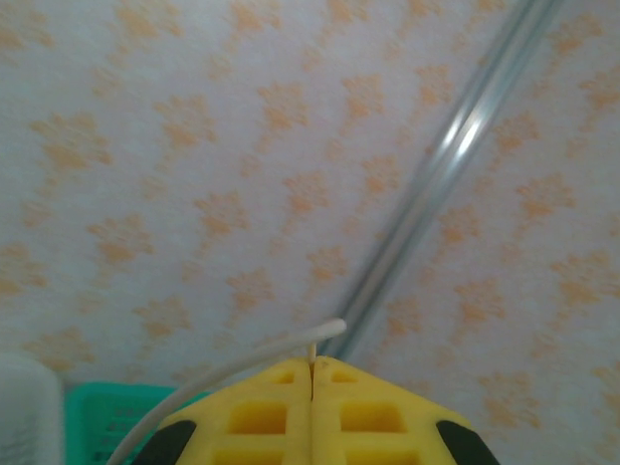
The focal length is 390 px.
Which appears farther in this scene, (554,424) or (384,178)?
(384,178)

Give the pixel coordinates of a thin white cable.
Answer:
(241, 361)

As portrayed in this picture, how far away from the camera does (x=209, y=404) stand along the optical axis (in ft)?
0.23

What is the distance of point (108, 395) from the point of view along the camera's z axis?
350mm

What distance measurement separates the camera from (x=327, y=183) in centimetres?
43.6

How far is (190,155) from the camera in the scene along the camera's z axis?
1.197 ft

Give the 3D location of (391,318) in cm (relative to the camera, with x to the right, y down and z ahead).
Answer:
(9.6, 10.2, 46.5)

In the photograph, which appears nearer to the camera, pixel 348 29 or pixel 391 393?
pixel 391 393

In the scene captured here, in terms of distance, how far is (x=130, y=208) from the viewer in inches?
14.09

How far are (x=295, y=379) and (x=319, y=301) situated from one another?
0.41 meters

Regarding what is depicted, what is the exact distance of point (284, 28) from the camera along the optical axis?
363 mm

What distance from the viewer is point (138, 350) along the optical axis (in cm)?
40.5

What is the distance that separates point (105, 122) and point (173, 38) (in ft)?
0.30

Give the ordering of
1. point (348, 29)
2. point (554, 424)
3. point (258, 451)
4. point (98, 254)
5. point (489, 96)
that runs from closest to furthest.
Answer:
point (258, 451)
point (554, 424)
point (98, 254)
point (348, 29)
point (489, 96)

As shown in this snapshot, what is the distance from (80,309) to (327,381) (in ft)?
1.20

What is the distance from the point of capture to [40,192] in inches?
12.75

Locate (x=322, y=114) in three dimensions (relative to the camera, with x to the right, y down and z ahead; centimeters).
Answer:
(1.3, -12.2, 40.7)

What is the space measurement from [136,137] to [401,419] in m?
0.34
